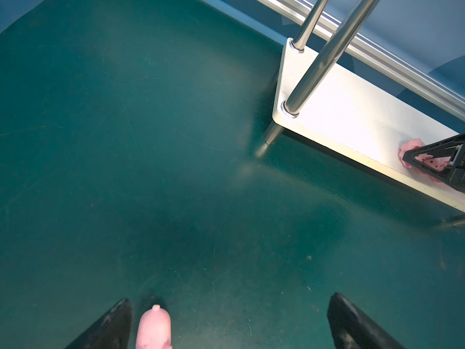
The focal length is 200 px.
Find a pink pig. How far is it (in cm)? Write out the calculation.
Pixel: (154, 327)
Endpoints: (138, 326), (170, 326)
Apparent span = 170 - 138 = 32 px
Real span ≈ 2.9 cm
Depth = focal length × real span / apparent span = 200 × 2.9 / 32 = 18.1 cm
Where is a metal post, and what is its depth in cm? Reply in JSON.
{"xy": [334, 47], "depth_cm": 20.2}
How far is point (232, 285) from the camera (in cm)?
23.6
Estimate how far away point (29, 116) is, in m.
0.23
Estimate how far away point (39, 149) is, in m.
0.22
